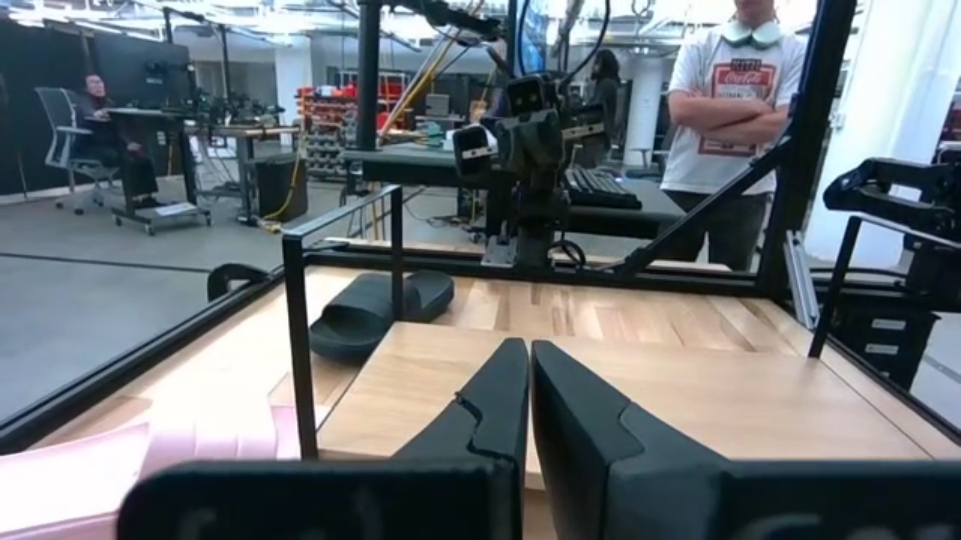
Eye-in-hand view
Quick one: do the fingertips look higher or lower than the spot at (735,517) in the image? higher
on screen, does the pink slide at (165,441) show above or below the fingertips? below
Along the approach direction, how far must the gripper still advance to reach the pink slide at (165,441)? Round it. about 17 cm
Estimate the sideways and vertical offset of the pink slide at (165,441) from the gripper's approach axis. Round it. left by 23 cm, down by 16 cm
